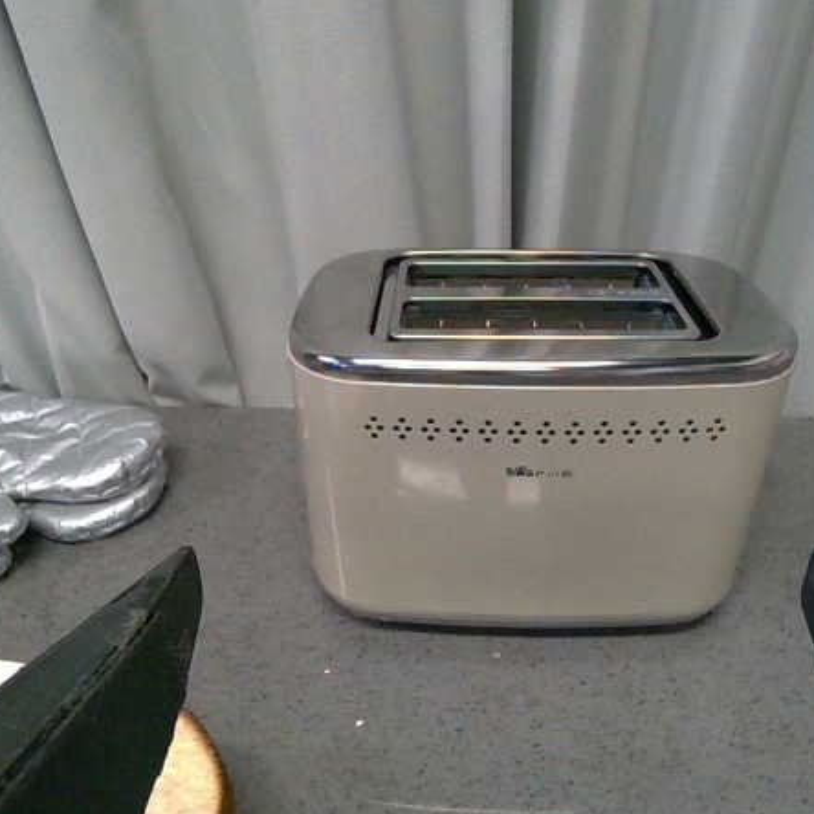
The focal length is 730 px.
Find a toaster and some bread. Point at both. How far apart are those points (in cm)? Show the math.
Toaster: pixel (539, 429), depth ≈ 33.7 cm
Bread: pixel (189, 802), depth ≈ 30.7 cm
Difference across the image ≈ 21.9 cm
Depth difference = 33.7 - 30.7 = 3.0 cm
Distance = sqrt(difference across the image^2 + depth difference^2) = sqrt(21.9^2 + 3.0^2) = 22.1 cm
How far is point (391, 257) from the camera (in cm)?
44.1
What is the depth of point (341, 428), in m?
0.349
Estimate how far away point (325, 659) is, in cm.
40.8
